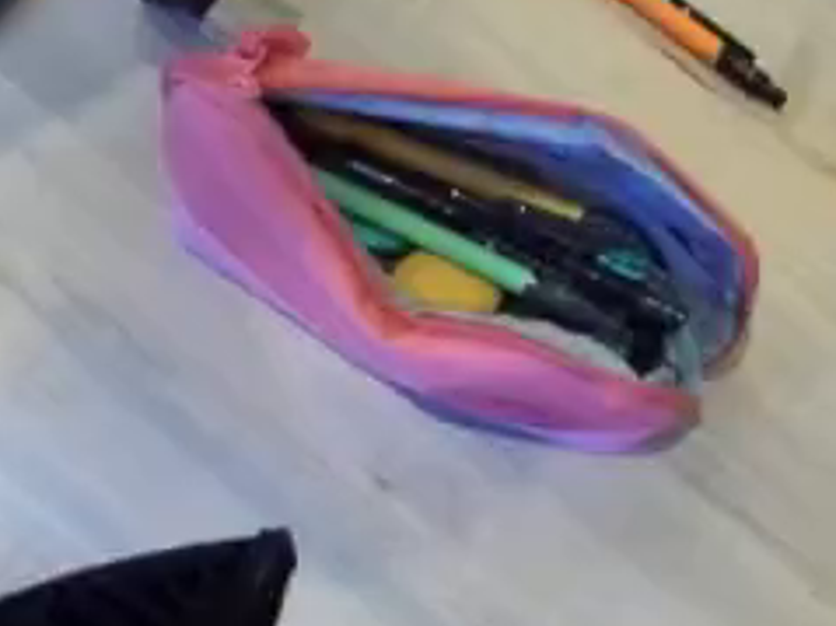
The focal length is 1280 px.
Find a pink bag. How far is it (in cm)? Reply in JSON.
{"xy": [498, 375], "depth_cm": 42.4}
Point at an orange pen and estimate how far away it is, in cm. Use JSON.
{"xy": [669, 12], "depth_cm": 52.4}
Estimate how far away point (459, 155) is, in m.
0.480
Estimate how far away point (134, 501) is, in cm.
48.7
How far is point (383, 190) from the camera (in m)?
0.475
